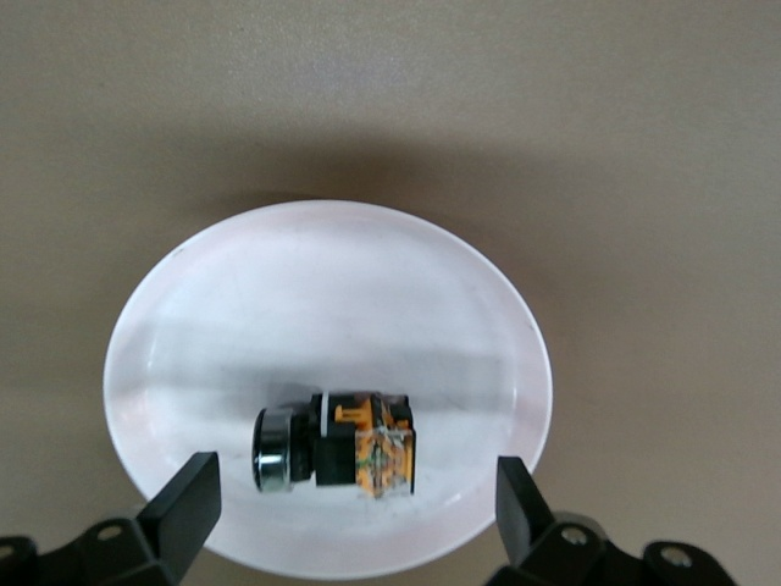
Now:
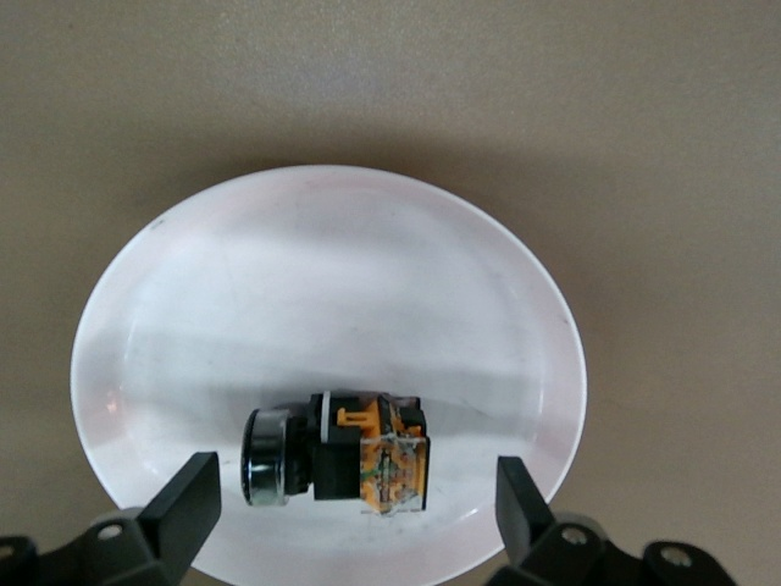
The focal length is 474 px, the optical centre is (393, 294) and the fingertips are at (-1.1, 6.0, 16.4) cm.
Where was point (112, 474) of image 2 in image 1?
[137, 464]
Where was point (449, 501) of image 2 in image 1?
[435, 486]
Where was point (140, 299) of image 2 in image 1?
[162, 315]
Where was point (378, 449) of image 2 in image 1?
[371, 441]
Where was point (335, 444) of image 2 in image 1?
[333, 438]
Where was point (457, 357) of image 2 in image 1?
[439, 357]
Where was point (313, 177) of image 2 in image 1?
[310, 209]
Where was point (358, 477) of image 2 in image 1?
[354, 466]
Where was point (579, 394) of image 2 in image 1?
[546, 390]
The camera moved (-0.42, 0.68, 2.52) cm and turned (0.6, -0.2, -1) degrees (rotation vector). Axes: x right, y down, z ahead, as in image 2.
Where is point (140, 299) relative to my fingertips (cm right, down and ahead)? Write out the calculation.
In image 1: (162, 315)
Lens distortion: small
With the camera's turn undone = (162, 315) rotated by (-0.6, 0.2, 1) degrees = (164, 316)
Disparity in x = 164 - 140 = 24 px
Pixels from centre = 164 - 393 = -229 px
Depth = (focal length * move right - pixels from centre * move ahead) / disparity = (474 * (-0.42) - (-229) * 2.52) / 24 = (-199.08 - (-577.08)) / 24 = 378 / 24 = 15.8 cm
Right of the camera = (x - centre x) * depth / focal length = (140 - 393) * 15.8 / 474 = -8.4 cm
Down from the camera = (y - centre y) * depth / focal length = (299 - 294) * 15.8 / 474 = 0.2 cm
Offset = (right, down, depth) - fingertips = (-8.4, 0.2, 15.8) - (-1.1, 6.0, 16.4) = (-7.3, -5.8, -0.6) cm
Between the fingers? no
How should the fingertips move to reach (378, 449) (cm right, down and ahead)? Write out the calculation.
In image 1: (371, 441)
Lens distortion: small
With the camera's turn undone = (371, 441) rotated by (-0.6, 0.2, 1) degrees = (370, 446)
Disparity in x = 370 - 378 = -8 px, too small to triangulate
Depth ~ 16.6 cm
Right of the camera = (x - centre x) * depth / focal length = (378 - 393) * 16.6 / 474 = -0.5 cm
Down from the camera = (y - centre y) * depth / focal length = (449 - 294) * 16.6 / 474 = 5.4 cm
Offset = (right, down, depth) - fingertips = (-0.5, 5.4, 16.6) - (-1.1, 6.0, 16.4) = (0.6, -0.6, 0.2) cm
Between the fingers? yes
